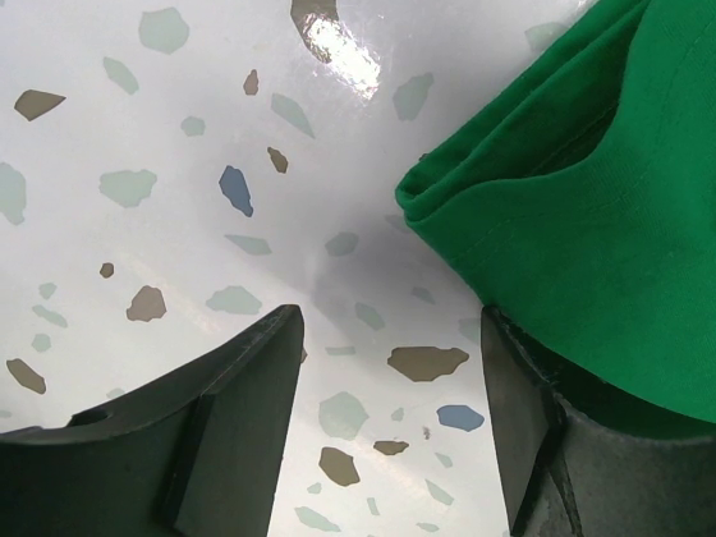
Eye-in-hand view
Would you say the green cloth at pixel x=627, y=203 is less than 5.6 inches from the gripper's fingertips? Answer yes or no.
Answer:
Yes.
